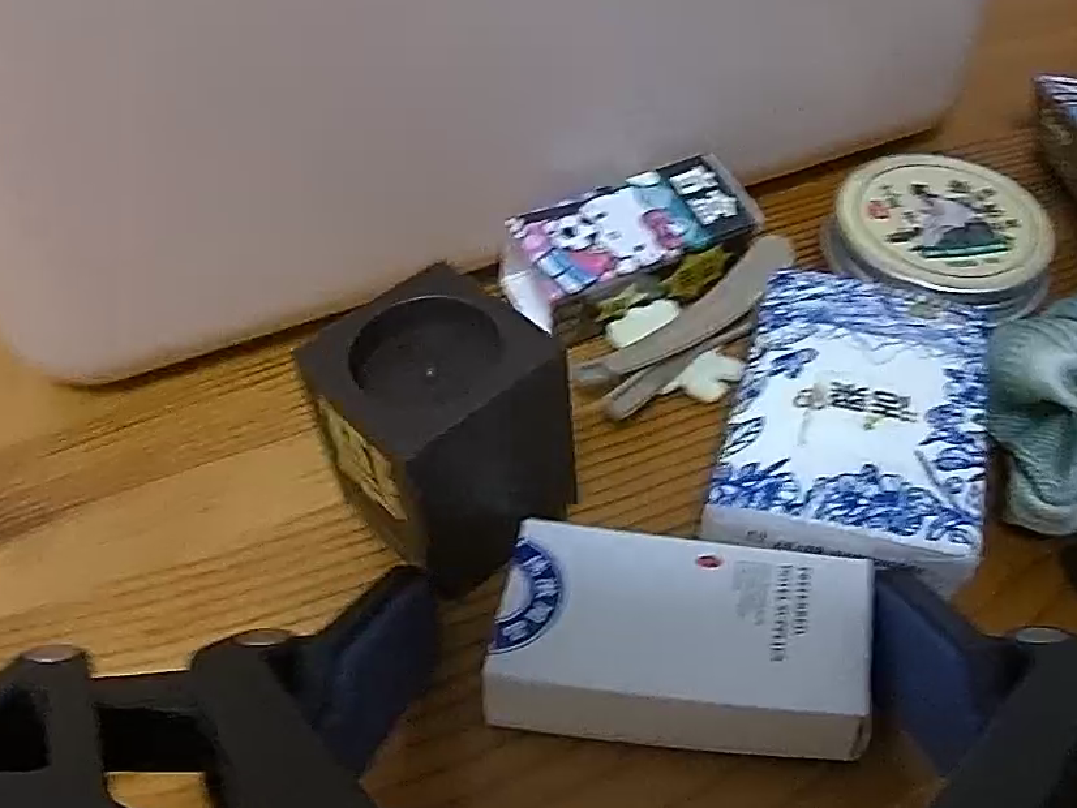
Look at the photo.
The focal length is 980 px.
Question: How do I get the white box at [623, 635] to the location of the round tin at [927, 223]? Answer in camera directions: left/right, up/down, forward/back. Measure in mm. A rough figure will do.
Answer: Right 67 millimetres, up 73 millimetres, forward 71 millimetres.

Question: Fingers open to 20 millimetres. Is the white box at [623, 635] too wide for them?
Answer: Yes.

